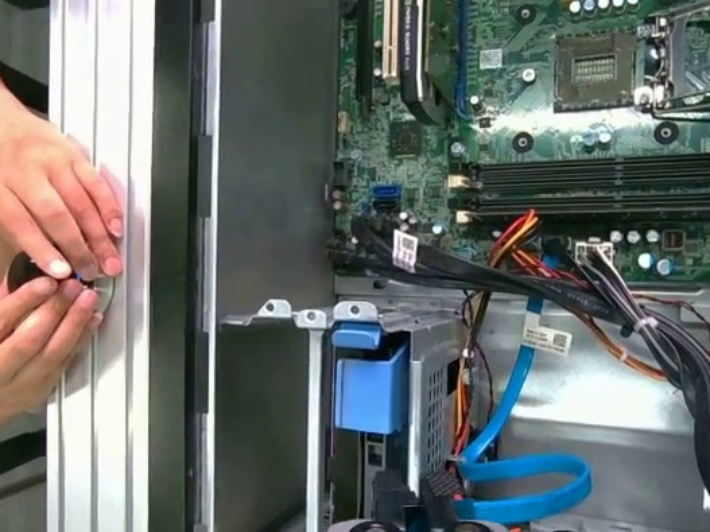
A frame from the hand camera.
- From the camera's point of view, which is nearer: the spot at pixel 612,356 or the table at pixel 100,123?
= spot at pixel 612,356
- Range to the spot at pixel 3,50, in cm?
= 172.1
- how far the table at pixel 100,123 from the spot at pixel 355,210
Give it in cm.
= 26.1
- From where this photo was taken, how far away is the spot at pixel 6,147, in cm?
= 43.3
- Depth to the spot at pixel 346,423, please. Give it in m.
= 0.196
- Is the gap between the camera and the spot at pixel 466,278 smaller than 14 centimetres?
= Nope.
